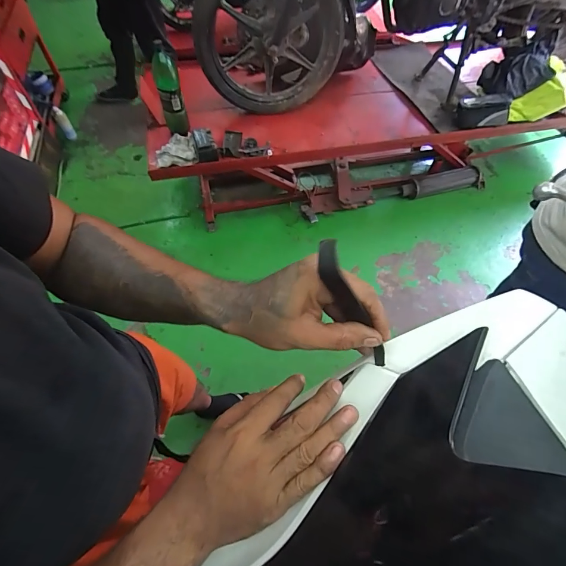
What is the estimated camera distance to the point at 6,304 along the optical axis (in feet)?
0.75

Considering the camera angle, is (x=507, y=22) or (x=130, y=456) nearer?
(x=130, y=456)

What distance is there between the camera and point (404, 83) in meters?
1.62

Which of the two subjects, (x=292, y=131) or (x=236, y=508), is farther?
(x=292, y=131)

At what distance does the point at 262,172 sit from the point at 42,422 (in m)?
1.67

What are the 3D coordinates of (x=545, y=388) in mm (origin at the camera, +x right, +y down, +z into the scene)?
(199, 80, 262)

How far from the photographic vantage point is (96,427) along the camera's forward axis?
304mm

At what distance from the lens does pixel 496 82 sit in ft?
4.64

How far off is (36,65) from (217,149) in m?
1.80

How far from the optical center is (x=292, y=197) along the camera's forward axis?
1827mm

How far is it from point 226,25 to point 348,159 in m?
1.37

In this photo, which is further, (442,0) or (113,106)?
(113,106)

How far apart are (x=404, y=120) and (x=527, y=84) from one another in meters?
0.48

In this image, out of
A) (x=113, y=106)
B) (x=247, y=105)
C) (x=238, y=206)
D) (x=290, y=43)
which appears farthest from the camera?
(x=113, y=106)

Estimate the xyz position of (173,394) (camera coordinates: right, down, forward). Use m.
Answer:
(-0.199, 0.202, 0.626)

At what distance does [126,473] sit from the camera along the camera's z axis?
0.35 metres

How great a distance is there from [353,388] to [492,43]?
1.54 metres

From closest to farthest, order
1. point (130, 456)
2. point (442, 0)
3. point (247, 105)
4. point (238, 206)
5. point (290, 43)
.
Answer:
point (130, 456) < point (442, 0) < point (290, 43) < point (247, 105) < point (238, 206)

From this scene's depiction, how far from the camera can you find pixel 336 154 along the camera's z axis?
4.544ft

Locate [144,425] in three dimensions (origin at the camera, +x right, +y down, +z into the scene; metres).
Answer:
(-0.157, 0.161, 0.390)

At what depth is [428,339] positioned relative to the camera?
0.966 ft

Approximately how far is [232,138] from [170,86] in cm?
27.1

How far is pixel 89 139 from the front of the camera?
6.991 ft
